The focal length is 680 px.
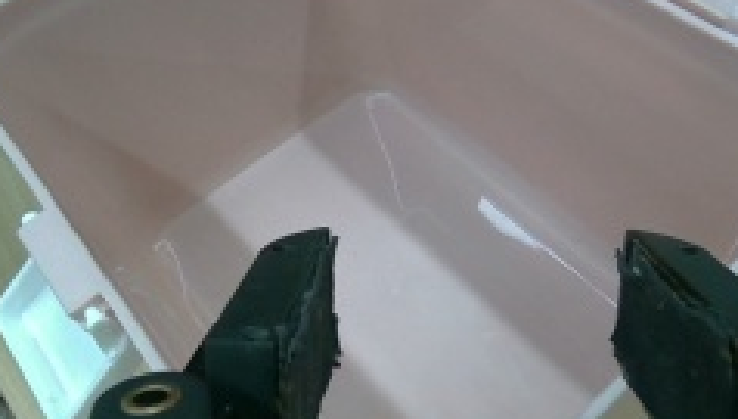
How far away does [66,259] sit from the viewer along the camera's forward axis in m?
0.160

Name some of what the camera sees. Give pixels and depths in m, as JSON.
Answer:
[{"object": "box", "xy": [227, 66], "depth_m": 0.291}]

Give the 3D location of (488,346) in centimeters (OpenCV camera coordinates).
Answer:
(4.7, 5.4, 26.0)

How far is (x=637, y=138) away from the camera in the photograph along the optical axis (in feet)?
0.693

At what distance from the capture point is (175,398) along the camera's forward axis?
0.223ft

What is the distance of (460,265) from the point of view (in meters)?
0.282

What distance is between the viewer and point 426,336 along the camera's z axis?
0.267 metres

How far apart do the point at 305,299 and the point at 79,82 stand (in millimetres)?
202

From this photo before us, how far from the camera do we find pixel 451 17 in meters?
0.264

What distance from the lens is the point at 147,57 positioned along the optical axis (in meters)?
0.265

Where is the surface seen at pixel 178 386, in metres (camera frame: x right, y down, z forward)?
(-0.019, 0.018, 0.070)

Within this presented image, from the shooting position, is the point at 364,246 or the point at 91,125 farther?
the point at 364,246

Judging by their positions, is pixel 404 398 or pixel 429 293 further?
pixel 429 293

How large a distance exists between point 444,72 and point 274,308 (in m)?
0.232

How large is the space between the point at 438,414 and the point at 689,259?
6.99 inches

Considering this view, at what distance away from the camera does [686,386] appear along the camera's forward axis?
0.076 meters

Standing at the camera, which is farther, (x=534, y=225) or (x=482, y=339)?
(x=534, y=225)

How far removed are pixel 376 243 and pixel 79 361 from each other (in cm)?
14.8
